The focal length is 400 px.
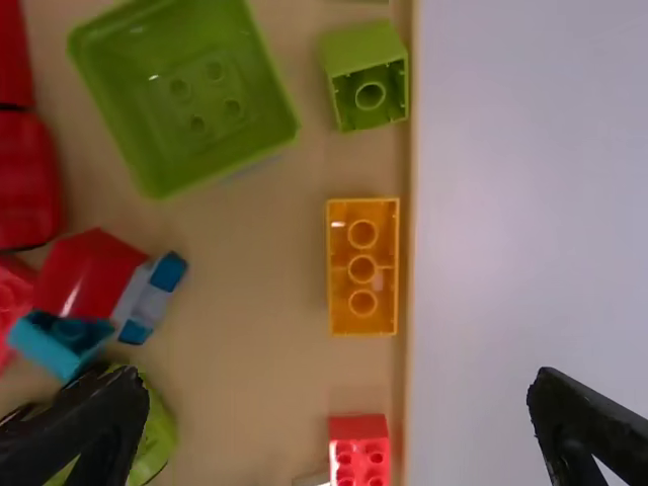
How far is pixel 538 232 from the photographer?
0.202 metres

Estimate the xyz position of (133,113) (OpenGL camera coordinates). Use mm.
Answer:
(-76, 50, -148)

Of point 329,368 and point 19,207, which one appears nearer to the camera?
point 19,207

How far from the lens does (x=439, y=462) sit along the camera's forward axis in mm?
233

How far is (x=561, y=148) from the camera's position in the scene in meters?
0.193

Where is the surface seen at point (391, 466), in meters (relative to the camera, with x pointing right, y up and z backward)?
(0.034, -0.128, -0.229)

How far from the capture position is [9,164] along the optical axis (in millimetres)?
163

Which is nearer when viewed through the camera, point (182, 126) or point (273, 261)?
point (182, 126)

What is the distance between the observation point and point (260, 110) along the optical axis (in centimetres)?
15.8

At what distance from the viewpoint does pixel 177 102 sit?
6.06 inches

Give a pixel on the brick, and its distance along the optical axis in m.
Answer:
(363, 267), 0.179 m

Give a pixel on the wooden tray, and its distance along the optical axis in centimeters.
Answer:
(253, 324), 20.7 centimeters

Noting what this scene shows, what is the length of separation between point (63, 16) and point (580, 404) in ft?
0.759

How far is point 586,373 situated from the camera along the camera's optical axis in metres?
0.222

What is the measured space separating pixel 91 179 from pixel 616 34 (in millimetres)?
255

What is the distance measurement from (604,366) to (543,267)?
73 mm

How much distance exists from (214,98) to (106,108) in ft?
0.125

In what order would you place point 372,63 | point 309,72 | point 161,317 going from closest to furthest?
1. point 372,63
2. point 309,72
3. point 161,317

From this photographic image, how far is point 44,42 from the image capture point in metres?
0.173
